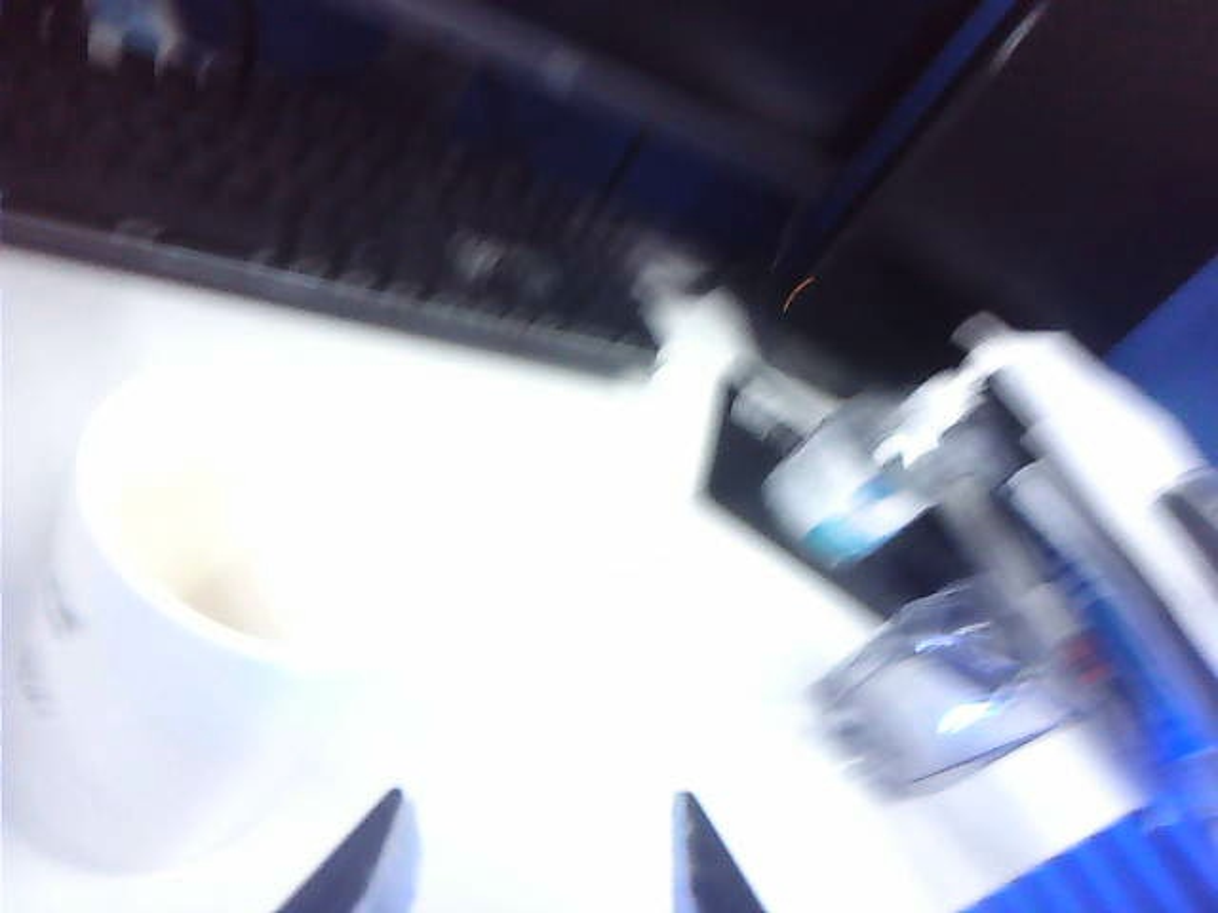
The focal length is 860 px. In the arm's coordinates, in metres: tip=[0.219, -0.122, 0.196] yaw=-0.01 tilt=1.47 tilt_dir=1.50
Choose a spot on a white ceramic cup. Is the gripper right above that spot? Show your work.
White ceramic cup: at (174, 609)
Spot straight below the gripper: below the image
Offset right in the image: about -0.050 m
Offset up in the image: about 0.060 m
Image right, in the arm's axes = (cos(yaw), sin(yaw)) = (cos(-0.01), sin(-0.01)) = (1.000, -0.010)
Image up, in the arm's axes = (-sin(yaw), cos(yaw)) = (0.010, 1.000)
Move = offset right * image right + offset up * image up = -0.050 * (1.000, -0.010) + 0.060 * (0.010, 1.000) = (-0.049, 0.060) m
Target = tip + move = (0.219, -0.122) + (-0.049, 0.060) = (0.170, -0.062) m
Distance to move = sqrt((-0.049)^2 + 0.060^2) = 0.077 m
Lined up (within 0.02 m)? 0.077 >= 0.02, so no
